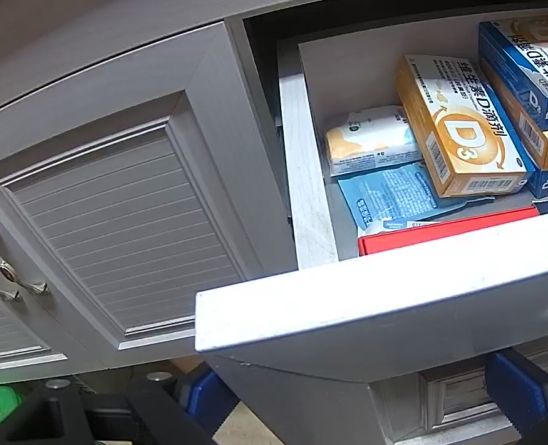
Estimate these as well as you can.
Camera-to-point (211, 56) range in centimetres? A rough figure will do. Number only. 31
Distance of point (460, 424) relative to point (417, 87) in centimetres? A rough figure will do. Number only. 24
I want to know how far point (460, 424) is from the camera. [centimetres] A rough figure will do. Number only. 17
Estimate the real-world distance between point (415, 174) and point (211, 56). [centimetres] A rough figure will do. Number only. 17
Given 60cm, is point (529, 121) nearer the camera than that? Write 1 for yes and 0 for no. 1
